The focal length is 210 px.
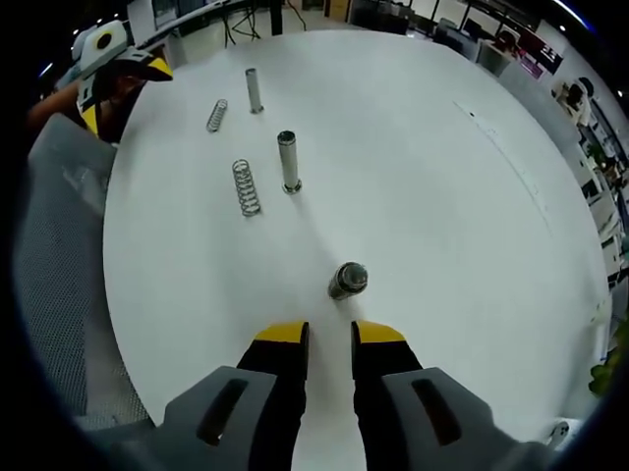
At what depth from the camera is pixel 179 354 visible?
111 millimetres

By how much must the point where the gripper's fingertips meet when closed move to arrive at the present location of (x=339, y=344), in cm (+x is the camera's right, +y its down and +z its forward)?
(0.7, 1.6, 0.1)

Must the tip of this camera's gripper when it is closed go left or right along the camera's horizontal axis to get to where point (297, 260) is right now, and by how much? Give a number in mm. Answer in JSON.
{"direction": "left", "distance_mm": 22}

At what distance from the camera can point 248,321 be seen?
12.9 cm

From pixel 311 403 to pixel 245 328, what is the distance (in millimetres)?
72

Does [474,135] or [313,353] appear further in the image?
[474,135]

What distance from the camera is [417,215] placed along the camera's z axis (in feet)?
0.55

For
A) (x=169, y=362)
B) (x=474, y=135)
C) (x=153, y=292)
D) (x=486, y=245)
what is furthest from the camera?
(x=474, y=135)

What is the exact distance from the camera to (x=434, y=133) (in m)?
0.22

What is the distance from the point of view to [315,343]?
12.6 cm

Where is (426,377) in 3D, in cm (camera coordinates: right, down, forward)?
(3.5, 5.0, 5.1)

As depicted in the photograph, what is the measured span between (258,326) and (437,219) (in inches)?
6.76

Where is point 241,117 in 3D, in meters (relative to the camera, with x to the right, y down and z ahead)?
(-0.098, -0.136, 0.209)

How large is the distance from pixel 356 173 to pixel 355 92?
15.3cm

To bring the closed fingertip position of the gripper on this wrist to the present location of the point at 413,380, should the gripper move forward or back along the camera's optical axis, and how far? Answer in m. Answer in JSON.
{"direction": "back", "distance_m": 0.075}

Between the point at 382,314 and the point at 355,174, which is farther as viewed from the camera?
the point at 355,174

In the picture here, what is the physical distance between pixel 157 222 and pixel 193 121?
0.15m

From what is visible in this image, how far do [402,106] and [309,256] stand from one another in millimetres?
243

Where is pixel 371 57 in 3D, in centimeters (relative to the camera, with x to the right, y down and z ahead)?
(10.4, -36.9, 31.8)

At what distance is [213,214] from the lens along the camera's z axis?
158 mm

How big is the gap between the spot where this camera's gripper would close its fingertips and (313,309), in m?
0.02

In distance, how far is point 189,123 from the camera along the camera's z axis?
0.680 ft

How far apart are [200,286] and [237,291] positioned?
32 millimetres

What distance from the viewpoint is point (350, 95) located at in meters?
0.24

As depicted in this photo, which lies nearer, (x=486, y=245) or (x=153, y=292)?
(x=153, y=292)

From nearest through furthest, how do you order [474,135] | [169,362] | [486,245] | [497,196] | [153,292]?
[169,362]
[153,292]
[486,245]
[497,196]
[474,135]

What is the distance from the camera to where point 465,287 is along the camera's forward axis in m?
0.14
